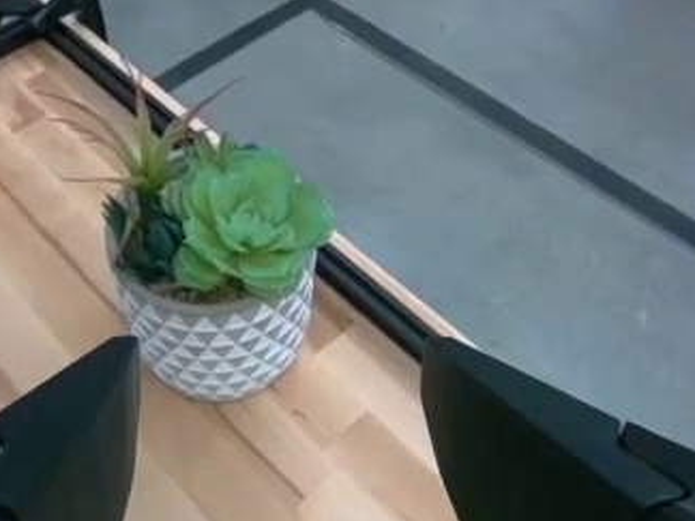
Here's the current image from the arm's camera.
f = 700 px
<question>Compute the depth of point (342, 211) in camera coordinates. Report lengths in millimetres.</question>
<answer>1689 mm</answer>
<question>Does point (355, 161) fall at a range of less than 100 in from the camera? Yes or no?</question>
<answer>yes</answer>
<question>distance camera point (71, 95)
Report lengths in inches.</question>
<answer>25.4 in</answer>
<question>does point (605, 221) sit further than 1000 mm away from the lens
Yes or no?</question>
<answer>yes</answer>
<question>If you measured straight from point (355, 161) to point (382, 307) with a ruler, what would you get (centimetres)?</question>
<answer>128.4 cm</answer>
